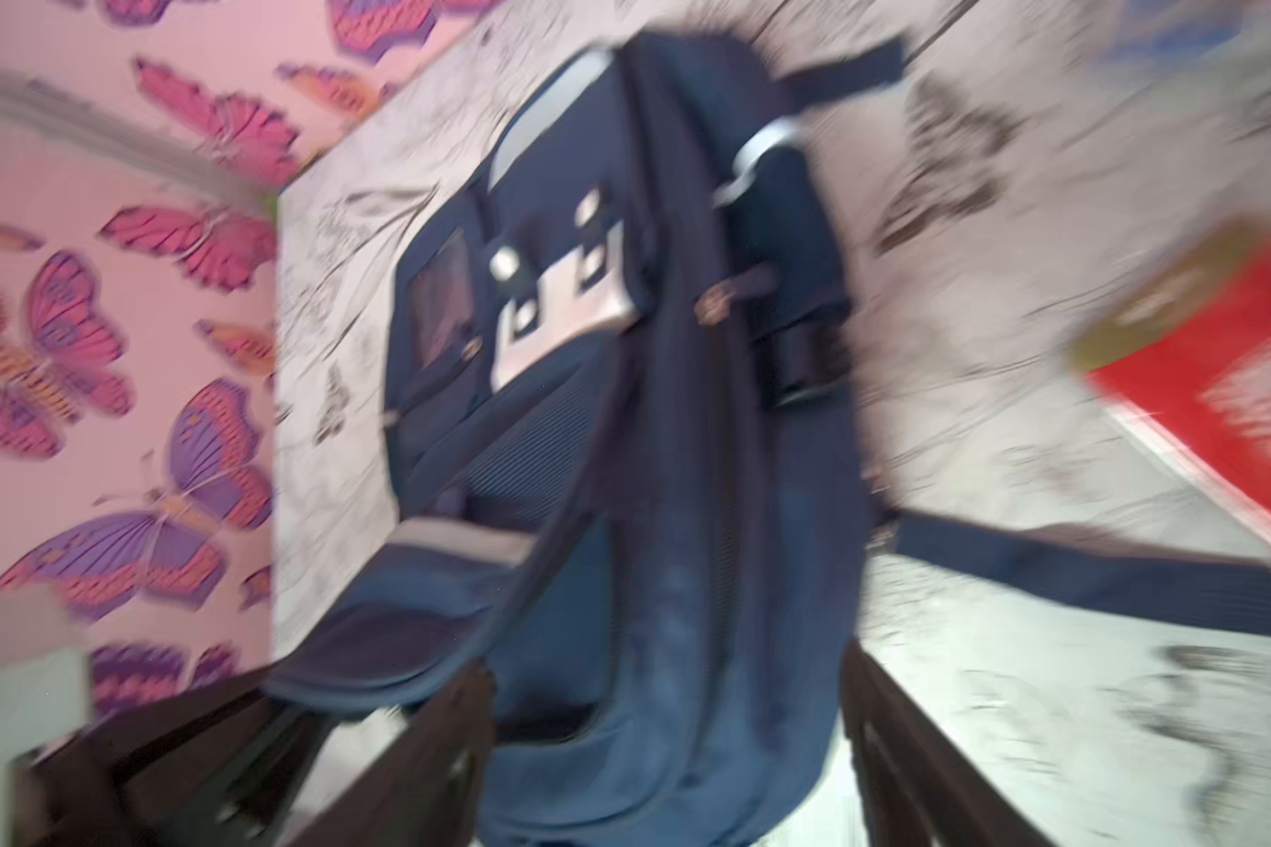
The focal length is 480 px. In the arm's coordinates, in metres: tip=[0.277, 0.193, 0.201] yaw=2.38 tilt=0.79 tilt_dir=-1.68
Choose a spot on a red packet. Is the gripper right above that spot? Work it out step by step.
Red packet: at (1221, 363)
Spot straight below the gripper: (812, 577)
Offset right in the image ≈ 0.147 m
Offset up in the image ≈ 0.079 m
Image right, in the arm's axes = (cos(yaw), sin(yaw)) = (cos(2.38), sin(2.38)) = (-0.724, 0.690)
Image up, in the arm's axes = (-sin(yaw), cos(yaw)) = (-0.690, -0.724)
Move = offset right × image right + offset up × image up = 0.147 × (-0.724, 0.690) + 0.079 × (-0.690, -0.724) = (-0.161, 0.044) m
New position = tip + move = (0.277, 0.193) + (-0.161, 0.044) = (0.116, 0.237) m
Length of the move = √((-0.161)² + 0.044²) = 0.167 m
Lined up (within 0.02 m)? 0.167 ≥ 0.02, so no
